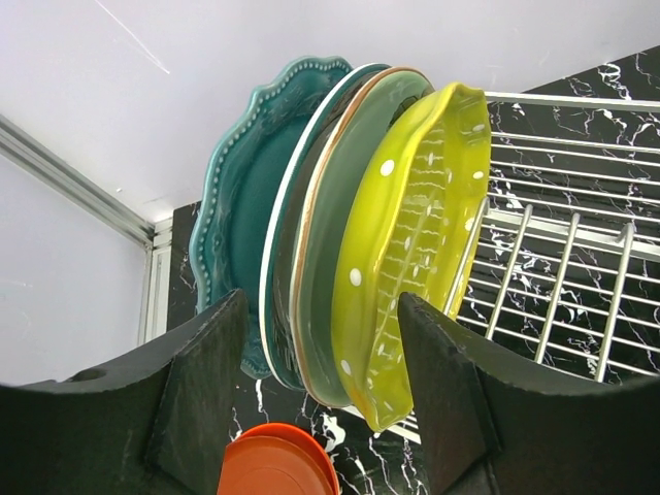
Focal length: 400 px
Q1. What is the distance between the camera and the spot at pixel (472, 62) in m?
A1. 0.547 metres

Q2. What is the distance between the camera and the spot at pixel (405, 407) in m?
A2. 0.227 metres

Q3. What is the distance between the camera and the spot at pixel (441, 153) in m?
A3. 0.235 metres

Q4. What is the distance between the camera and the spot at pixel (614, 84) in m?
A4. 0.560 metres

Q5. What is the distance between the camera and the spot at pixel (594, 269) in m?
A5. 0.456 metres

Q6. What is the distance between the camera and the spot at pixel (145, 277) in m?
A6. 0.699 metres

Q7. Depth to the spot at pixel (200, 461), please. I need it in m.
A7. 0.095 metres

